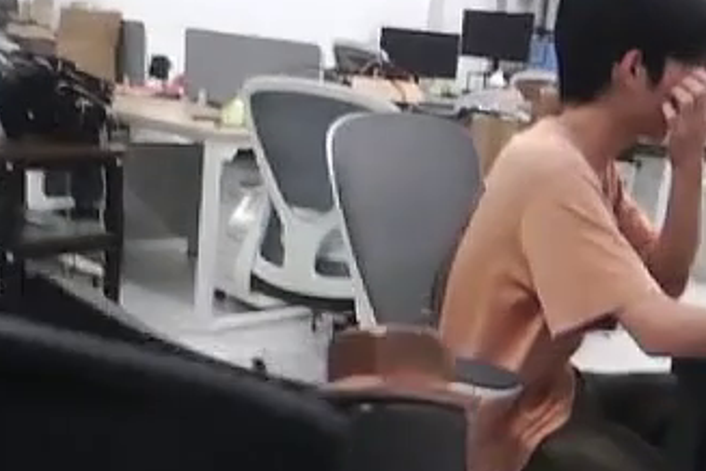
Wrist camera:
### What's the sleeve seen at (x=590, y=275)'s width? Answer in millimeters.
136 mm

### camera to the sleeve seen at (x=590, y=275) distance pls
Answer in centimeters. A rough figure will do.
145 cm

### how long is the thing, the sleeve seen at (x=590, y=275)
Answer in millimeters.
194 mm

